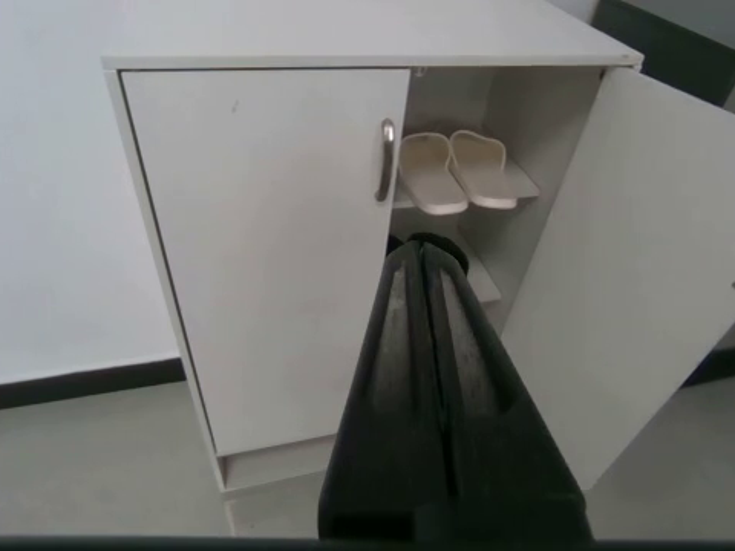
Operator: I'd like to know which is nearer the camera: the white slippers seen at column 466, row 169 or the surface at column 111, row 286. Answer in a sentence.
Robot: In the comparison between the white slippers seen at column 466, row 169 and the surface at column 111, row 286, the closer to the camera is the white slippers seen at column 466, row 169.
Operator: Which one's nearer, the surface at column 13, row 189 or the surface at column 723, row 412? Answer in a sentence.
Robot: Comparing the surface at column 13, row 189 and the surface at column 723, row 412, the smaller distance from the camera belongs to the surface at column 13, row 189.
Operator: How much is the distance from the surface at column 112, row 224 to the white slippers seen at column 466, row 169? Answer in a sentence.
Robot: The distance separating the surface at column 112, row 224 and the white slippers seen at column 466, row 169 is roughly 0.508 m.
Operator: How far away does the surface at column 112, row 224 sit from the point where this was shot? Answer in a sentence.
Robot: As far as I can tell, the surface at column 112, row 224 is 0.736 m from the camera.
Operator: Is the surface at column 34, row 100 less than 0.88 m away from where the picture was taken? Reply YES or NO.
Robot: YES
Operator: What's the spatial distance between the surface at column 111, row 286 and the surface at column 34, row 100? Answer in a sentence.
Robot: Measured point to point, the surface at column 111, row 286 and the surface at column 34, row 100 are 0.303 m apart.
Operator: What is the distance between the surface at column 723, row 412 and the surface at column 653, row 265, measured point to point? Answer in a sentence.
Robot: Measured in 3D, the distance from the surface at column 723, row 412 to the surface at column 653, row 265 is 0.784 m.
